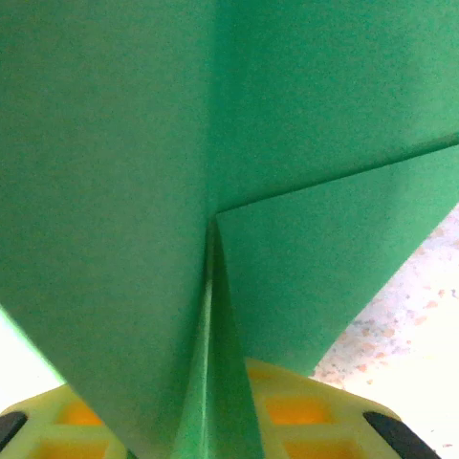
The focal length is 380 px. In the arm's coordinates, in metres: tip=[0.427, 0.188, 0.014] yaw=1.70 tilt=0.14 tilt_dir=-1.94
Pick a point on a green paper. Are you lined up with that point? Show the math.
Green paper: at (312, 252)
Going straight down, the gripper lands at: (192, 372)
Offset right in the image ≈ 0.026 m
Offset up in the image ≈ 0.034 m
Image right, in the arm's axes = (cos(yaw), sin(yaw)) = (cos(1.70), sin(1.70)) = (-0.129, 0.992)
Image up, in the arm's axes = (-sin(yaw), cos(yaw)) = (-0.992, -0.129)
Move = offset right × image right + offset up × image up = 0.026 × (-0.129, 0.992) + 0.034 × (-0.992, -0.129) = (-0.037, 0.021) m
Goal = tip + move = (0.427, 0.188) + (-0.037, 0.021) = (0.390, 0.209) m
Distance to move = √((-0.037)² + 0.021²) = 0.043 m
Lined up (within 0.02 m)? 0.043 ≥ 0.02, so no
